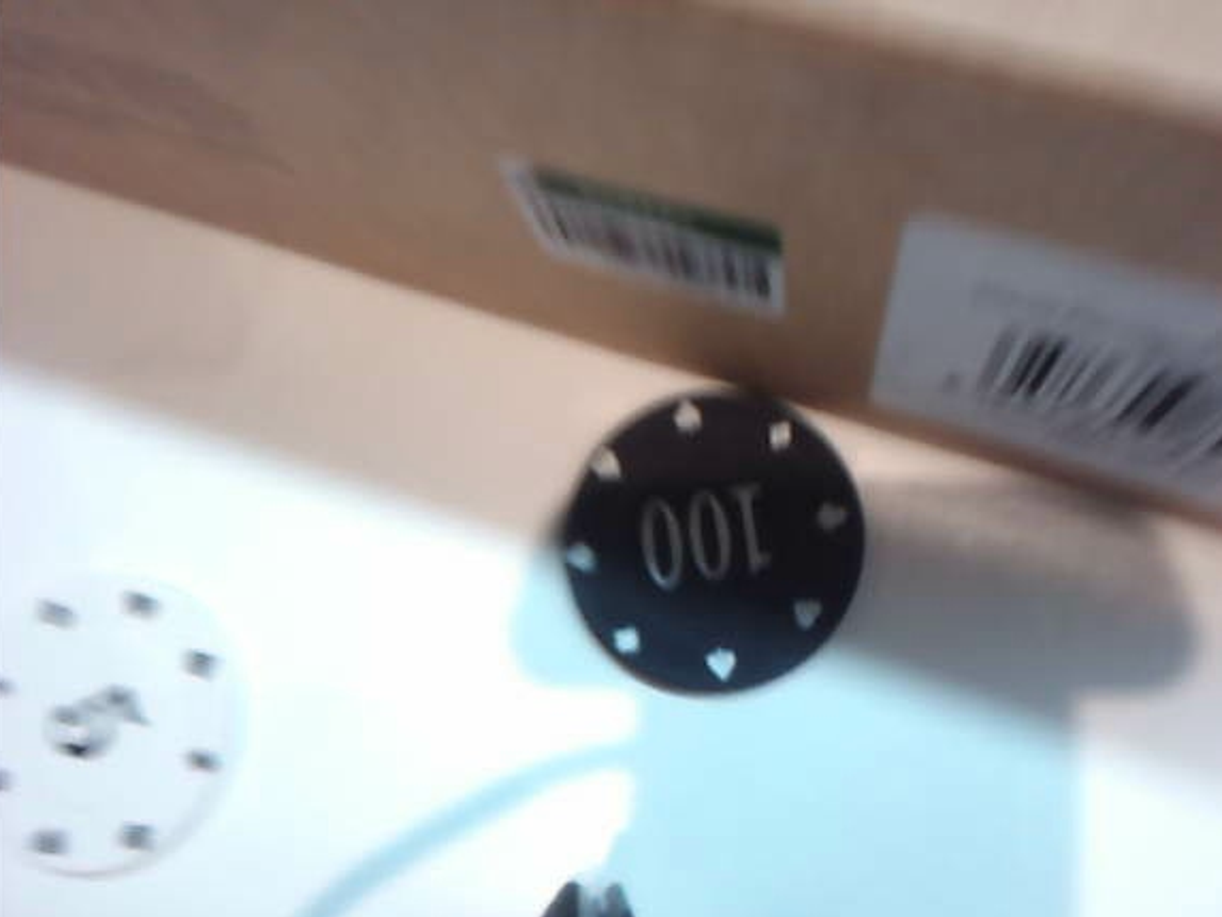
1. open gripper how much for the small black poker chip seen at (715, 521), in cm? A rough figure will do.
4 cm
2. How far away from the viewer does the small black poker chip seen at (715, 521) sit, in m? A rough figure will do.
0.12 m
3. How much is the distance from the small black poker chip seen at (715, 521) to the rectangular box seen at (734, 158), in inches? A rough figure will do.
2 in
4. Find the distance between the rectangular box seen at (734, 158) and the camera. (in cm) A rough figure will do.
8 cm
